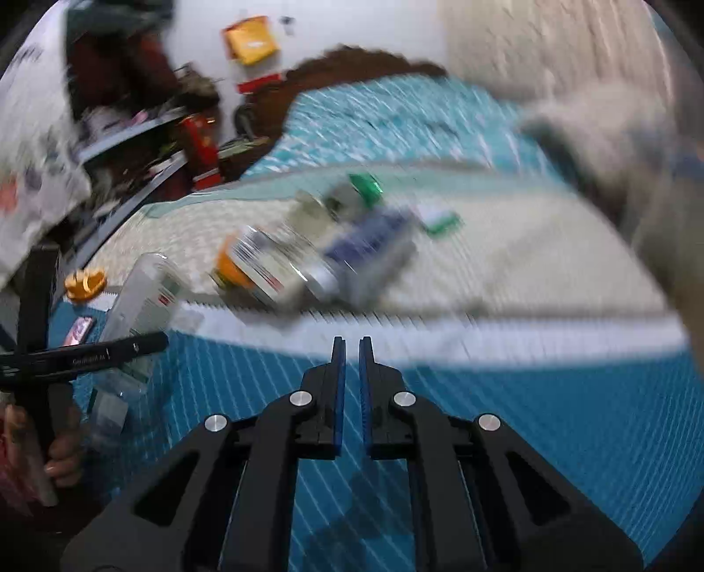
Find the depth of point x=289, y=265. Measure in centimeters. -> 23.6 cm.
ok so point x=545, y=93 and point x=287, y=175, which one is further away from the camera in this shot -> Point x=545, y=93.
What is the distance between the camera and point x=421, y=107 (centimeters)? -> 135.9 cm.
